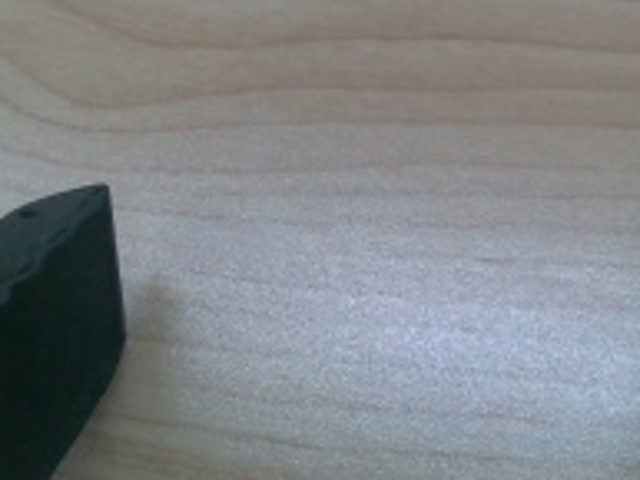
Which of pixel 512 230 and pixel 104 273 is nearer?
pixel 104 273

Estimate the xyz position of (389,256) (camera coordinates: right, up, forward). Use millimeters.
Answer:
(10, -2, 107)

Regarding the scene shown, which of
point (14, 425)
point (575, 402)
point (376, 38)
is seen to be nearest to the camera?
point (14, 425)

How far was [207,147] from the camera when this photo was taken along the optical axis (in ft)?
0.379

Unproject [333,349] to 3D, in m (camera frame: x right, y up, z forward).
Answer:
(0.002, -0.015, 0.103)

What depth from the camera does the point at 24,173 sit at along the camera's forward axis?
0.115 meters

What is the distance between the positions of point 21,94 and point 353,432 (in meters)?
0.077

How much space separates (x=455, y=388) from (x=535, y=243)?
0.082 feet

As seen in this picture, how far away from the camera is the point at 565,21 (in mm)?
121

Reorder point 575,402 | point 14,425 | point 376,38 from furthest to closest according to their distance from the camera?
1. point 376,38
2. point 575,402
3. point 14,425

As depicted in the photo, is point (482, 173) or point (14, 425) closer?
point (14, 425)

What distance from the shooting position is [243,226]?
0.362 feet

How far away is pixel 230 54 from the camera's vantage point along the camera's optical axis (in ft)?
0.400

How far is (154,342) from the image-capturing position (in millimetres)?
105

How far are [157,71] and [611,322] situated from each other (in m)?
0.082

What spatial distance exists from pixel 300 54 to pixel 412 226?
37 millimetres

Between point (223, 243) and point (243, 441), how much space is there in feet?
0.094

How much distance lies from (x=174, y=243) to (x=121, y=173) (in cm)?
1.5

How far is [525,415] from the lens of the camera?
0.098 meters

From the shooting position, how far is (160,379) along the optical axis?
0.103 meters

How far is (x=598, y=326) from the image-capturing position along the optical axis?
10.1 cm

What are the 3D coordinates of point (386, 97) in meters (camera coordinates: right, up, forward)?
(0.011, 0.024, 0.117)
